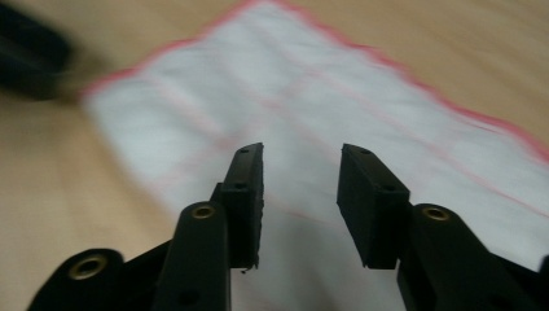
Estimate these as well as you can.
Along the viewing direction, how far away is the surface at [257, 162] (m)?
Around 0.09 m.
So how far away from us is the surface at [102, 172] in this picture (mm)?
Approximately 157 mm.
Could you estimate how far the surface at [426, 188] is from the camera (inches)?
It's about 6 in away.
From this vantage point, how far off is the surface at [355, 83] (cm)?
I'd estimate 20 cm.
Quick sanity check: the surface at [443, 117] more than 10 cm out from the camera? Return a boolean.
true
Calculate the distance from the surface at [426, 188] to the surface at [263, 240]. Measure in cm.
About 10 cm apart.
